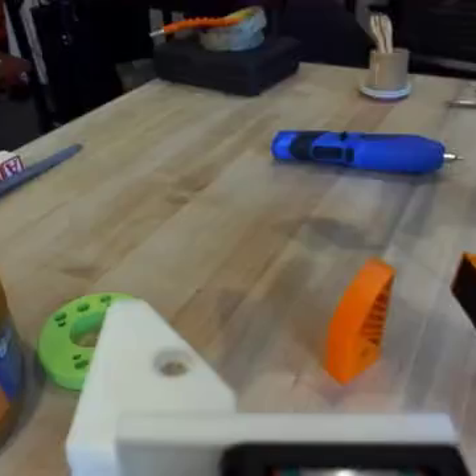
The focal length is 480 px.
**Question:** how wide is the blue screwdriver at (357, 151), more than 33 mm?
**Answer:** yes

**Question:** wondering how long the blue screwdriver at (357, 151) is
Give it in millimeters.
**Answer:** 230 mm

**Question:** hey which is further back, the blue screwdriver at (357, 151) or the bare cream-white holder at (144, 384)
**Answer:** the blue screwdriver

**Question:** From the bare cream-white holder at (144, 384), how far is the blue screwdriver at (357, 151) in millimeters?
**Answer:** 481 mm

